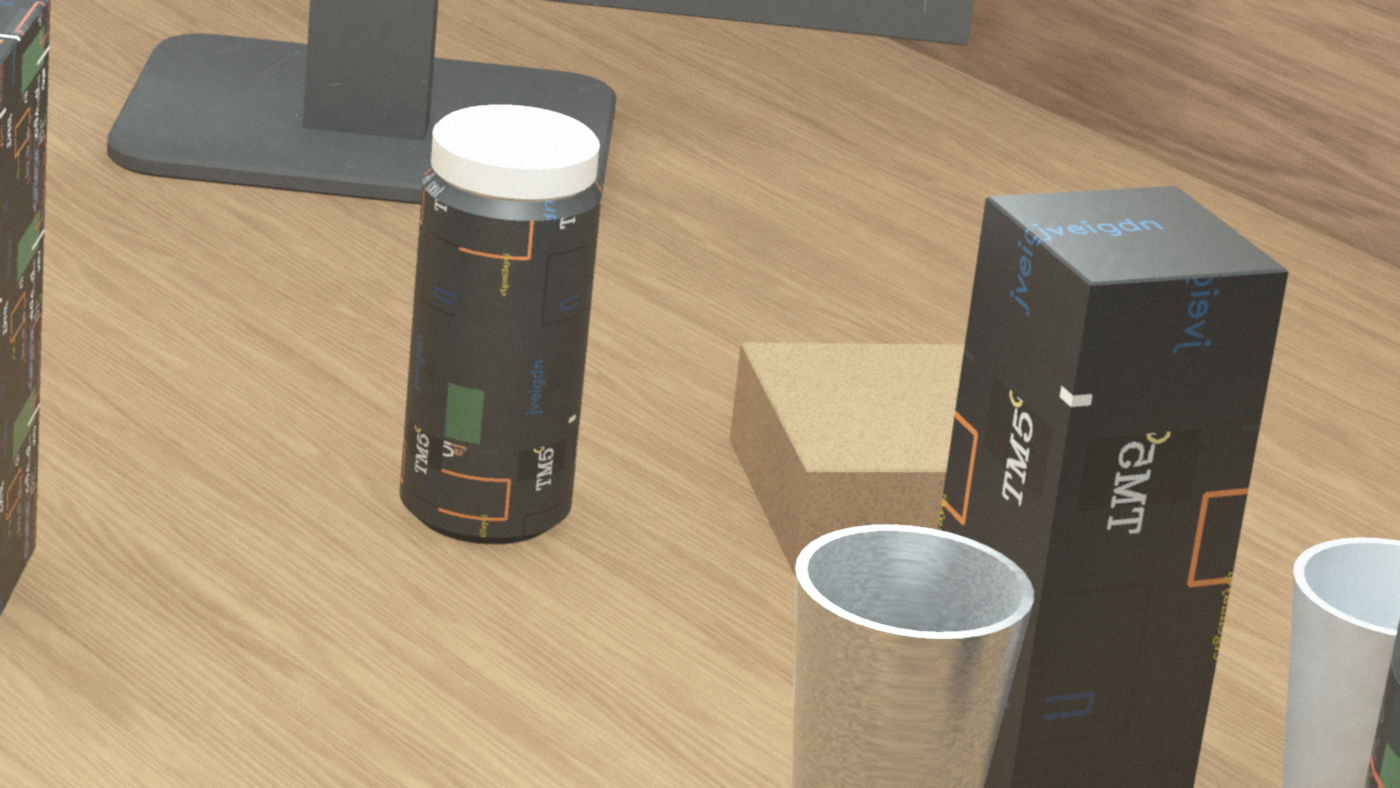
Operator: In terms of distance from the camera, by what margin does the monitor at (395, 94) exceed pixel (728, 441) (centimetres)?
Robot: 22 cm
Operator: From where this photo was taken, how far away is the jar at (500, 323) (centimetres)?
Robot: 122 cm
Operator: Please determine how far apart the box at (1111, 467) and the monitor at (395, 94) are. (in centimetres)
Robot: 61 cm
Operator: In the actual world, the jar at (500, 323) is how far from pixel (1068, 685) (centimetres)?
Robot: 25 cm
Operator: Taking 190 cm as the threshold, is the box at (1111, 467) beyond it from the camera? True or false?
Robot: false
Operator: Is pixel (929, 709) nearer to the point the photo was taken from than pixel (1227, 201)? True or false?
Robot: true
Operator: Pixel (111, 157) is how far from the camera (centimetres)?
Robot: 156 cm
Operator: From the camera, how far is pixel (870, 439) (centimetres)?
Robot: 128 cm
